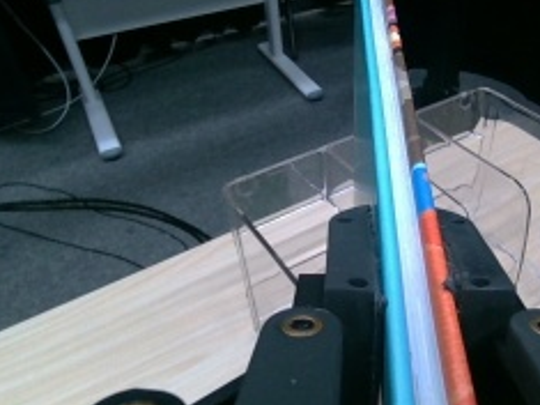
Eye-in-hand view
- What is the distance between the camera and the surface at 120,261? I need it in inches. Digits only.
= 54.1
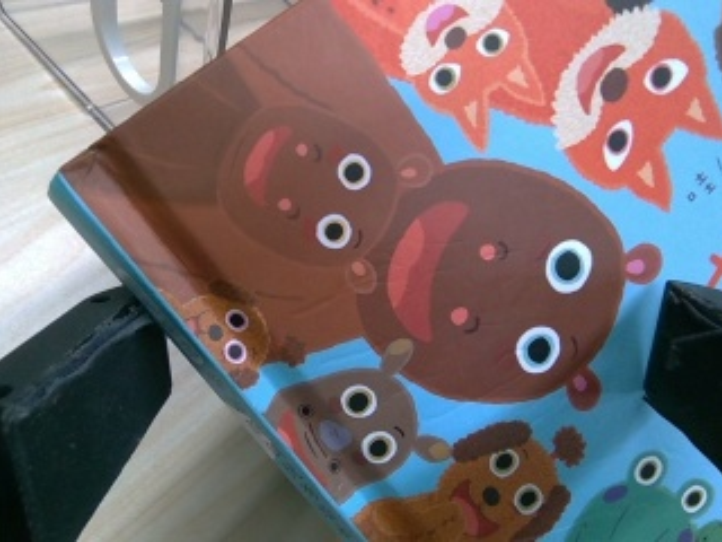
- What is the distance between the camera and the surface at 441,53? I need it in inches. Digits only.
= 2.9
